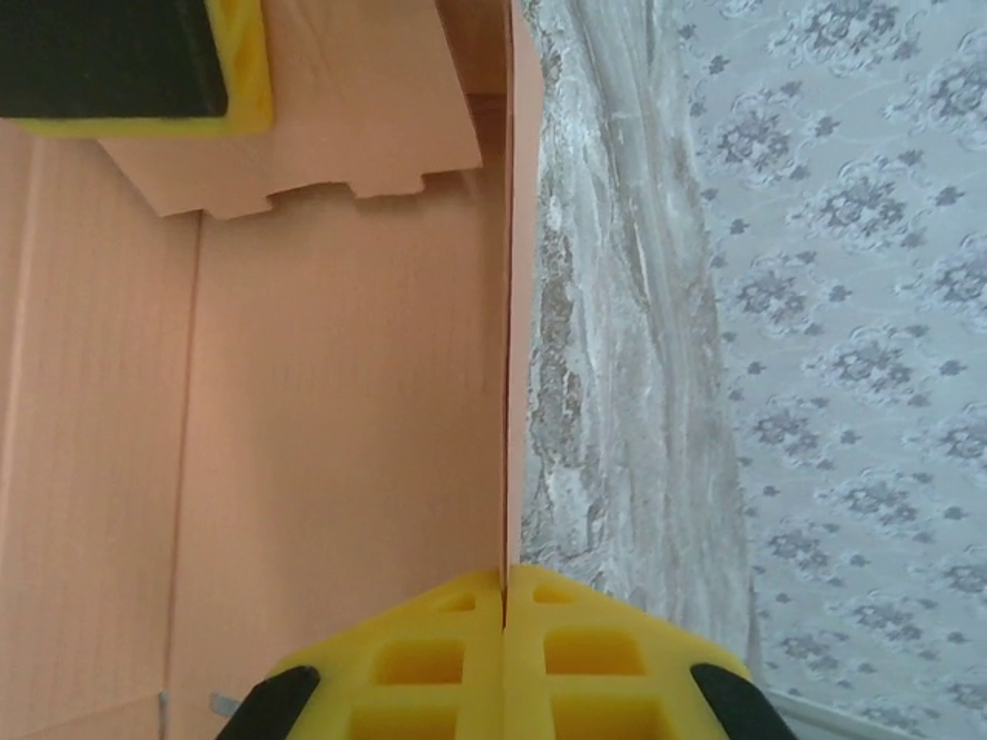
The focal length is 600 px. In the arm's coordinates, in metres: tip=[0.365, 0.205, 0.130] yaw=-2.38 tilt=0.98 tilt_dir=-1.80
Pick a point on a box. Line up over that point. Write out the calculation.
Box: pixel (262, 409)
Where the gripper would land: (238, 528)
Error right in the image ≈ 0.004 m
Error up in the image ≈ 0.029 m
Image right, in the arm's axes = (cos(yaw), sin(yaw)) = (cos(-2.38), sin(-2.38)) = (-0.724, -0.690)
Image up, in the arm's axes = (-sin(yaw), cos(yaw)) = (0.690, -0.724)
Move = error right × image right + error up × image up = 0.004 × (-0.724, -0.690) + 0.029 × (0.690, -0.724) = (0.017, -0.024) m
Target = tip + move = (0.365, 0.205) + (0.017, -0.024) = (0.382, 0.181) m
Length of the move = √(0.017² + (-0.024)²) = 0.029 m
Lined up before the move (within 0.02 m)? 0.029 ≥ 0.02, so no
